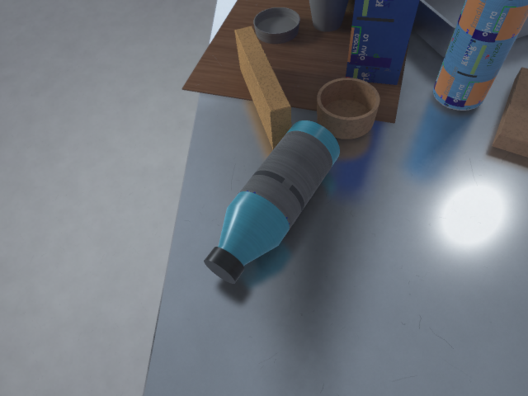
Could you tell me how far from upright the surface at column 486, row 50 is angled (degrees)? 0
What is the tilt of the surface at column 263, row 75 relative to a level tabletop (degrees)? 0
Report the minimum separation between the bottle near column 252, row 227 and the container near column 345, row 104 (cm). 3.6
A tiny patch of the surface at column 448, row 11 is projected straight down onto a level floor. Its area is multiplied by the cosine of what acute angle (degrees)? 0
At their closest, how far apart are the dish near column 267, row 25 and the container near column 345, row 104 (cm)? 12.3
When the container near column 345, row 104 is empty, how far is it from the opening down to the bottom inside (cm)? 2.6
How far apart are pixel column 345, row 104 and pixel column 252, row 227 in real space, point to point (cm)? 20.6
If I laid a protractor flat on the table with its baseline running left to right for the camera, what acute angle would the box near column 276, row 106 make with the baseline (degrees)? 74
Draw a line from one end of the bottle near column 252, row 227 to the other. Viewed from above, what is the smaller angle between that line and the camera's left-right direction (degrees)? 57
